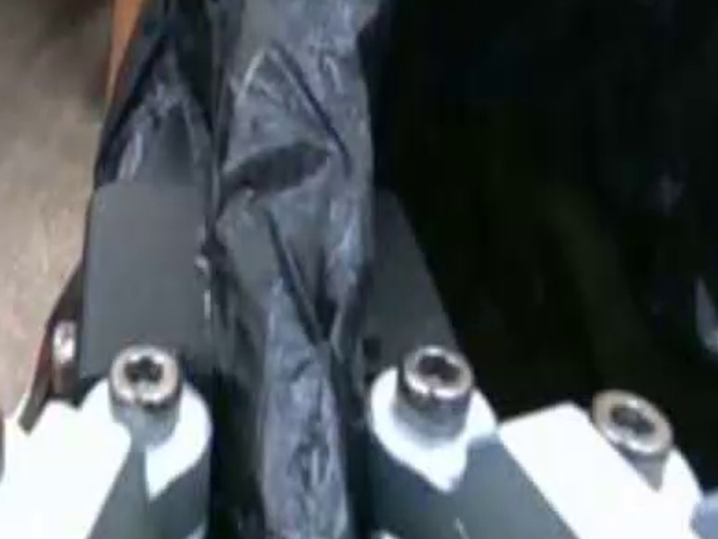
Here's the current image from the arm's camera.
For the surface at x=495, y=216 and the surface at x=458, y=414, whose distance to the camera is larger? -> It would be the surface at x=495, y=216.
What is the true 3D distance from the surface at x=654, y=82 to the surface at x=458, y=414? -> Just about 12.5 centimeters.
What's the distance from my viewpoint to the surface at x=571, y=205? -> It's about 21.4 centimeters away.
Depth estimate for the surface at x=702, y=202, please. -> 21.2 centimeters, roughly.
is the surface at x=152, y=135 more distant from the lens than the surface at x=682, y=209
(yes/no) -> No.
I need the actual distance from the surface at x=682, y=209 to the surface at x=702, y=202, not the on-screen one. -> Best guess: 0.4 centimeters.
